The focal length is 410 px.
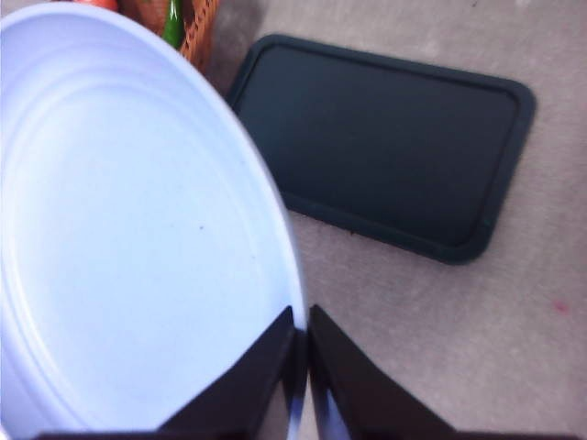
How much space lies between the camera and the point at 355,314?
0.327 m

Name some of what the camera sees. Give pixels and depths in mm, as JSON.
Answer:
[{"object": "light-blue plate", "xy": [120, 238], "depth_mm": 166}]

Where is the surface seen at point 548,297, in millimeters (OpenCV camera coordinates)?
(178, 57, 298)

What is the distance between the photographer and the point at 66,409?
0.592 ft

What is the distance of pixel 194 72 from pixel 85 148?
7.7 centimetres

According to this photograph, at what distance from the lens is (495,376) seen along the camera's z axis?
0.291 metres

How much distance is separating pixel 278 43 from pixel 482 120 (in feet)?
0.696

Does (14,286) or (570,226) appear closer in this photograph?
(14,286)

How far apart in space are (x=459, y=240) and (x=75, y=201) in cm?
26.3

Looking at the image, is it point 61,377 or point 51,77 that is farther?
point 61,377

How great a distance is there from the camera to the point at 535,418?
0.912 ft

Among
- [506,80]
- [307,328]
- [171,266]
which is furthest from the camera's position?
[506,80]

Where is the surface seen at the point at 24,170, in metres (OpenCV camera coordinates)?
(-0.121, -0.021, 0.182)

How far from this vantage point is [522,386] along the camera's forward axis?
285 millimetres

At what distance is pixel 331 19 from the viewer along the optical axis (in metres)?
0.419

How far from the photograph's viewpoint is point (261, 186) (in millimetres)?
108

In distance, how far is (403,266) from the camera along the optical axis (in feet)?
1.079

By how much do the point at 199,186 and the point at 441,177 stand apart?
0.808ft
